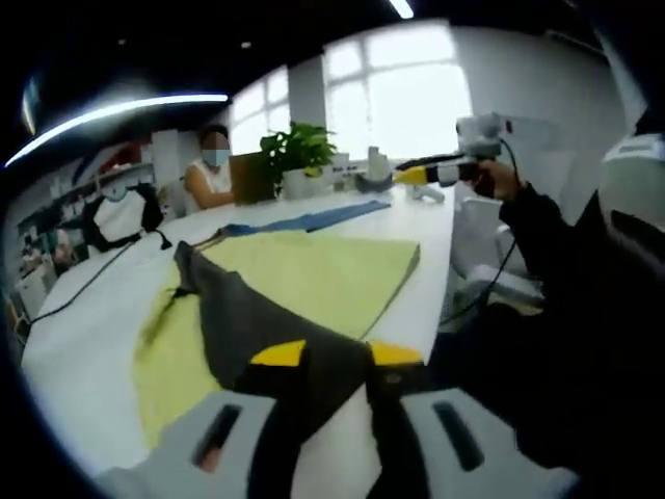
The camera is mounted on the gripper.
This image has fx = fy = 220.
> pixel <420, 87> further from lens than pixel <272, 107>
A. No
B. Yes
A. No
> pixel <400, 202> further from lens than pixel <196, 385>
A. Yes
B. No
A. Yes
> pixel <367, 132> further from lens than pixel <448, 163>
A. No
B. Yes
B. Yes
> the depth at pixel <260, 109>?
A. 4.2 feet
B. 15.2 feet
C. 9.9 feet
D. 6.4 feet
C. 9.9 feet
